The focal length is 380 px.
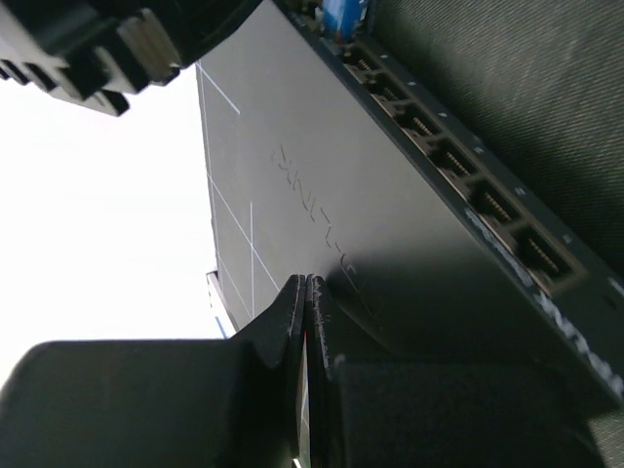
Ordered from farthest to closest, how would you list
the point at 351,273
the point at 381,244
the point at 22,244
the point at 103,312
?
the point at 103,312
the point at 22,244
the point at 351,273
the point at 381,244

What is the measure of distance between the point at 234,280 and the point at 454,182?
34.8 centimetres

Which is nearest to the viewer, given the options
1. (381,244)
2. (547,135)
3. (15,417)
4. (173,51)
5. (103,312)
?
(15,417)

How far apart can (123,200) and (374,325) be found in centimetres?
36.4

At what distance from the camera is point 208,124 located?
332 millimetres

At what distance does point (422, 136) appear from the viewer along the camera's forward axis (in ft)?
0.338

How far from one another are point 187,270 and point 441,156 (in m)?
0.489

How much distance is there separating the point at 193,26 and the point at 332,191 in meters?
0.071

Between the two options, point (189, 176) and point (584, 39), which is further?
point (189, 176)

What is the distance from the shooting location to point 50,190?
0.370 meters

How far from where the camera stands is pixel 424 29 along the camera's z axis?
0.342 feet

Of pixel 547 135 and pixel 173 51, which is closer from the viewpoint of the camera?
pixel 173 51

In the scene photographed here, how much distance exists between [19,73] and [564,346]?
12.2cm

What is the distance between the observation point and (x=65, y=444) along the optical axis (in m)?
0.030

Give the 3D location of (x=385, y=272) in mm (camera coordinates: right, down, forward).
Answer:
(23, 12, 122)

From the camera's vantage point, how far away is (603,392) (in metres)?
0.065

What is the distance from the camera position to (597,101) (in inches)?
2.89

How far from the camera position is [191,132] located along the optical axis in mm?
392

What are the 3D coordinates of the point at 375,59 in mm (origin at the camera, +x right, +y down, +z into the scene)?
(18, -51, 112)

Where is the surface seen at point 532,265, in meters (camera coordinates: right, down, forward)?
(0.047, 0.007, 0.082)

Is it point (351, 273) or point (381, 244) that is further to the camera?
point (351, 273)

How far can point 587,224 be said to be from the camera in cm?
8.1

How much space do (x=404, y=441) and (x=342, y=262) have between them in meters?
0.118
